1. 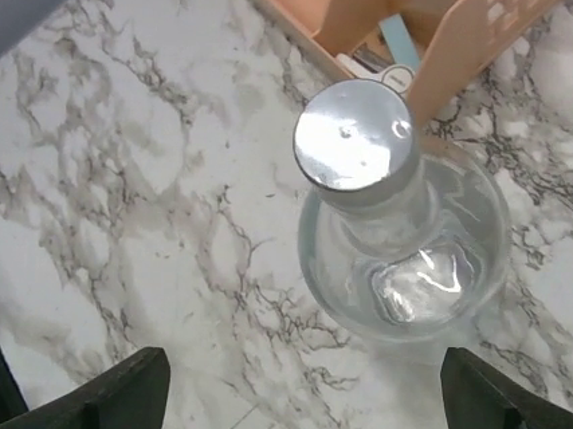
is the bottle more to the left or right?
Right.

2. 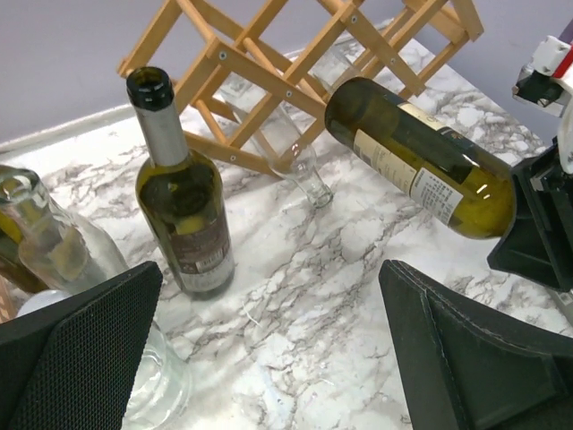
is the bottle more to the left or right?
Right.

